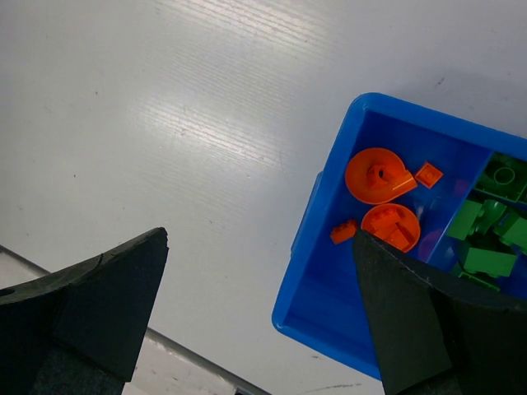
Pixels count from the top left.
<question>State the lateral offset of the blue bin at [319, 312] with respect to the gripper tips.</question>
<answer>1.9 inches to the right</answer>
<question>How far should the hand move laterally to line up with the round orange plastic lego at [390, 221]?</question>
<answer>4.2 inches to the right</answer>
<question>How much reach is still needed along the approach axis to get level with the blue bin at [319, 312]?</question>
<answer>0.8 inches</answer>
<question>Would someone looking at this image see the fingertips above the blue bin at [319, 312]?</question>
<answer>yes</answer>
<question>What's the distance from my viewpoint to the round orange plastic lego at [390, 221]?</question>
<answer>10.6 inches</answer>
